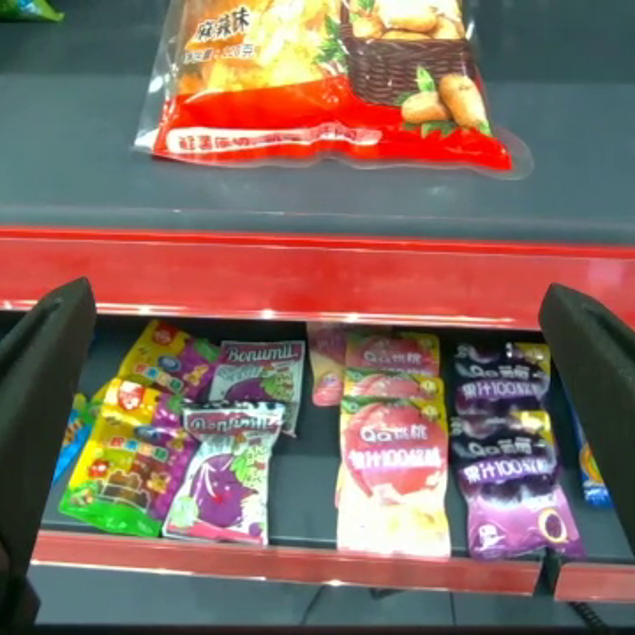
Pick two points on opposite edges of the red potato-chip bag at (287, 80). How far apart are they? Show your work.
Actual span ≈ 16.5 cm
Edge pixels: (153, 75), (483, 89)
Apparent span = √((483 − 153)² + (89 − 75)²) = 330 px
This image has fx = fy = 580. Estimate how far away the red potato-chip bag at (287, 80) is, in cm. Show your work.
Depth = focal length × actual span ÷ apparent span = 580 × 16.5 ÷ 330 = 29.0 cm
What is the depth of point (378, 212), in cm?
26.5
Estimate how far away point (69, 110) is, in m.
0.33
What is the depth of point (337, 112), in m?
0.28
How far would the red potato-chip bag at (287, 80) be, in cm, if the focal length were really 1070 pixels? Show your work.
Depth = focal length × actual span ÷ apparent span = 1070 × 16.5 ÷ 330 = 53.5 cm
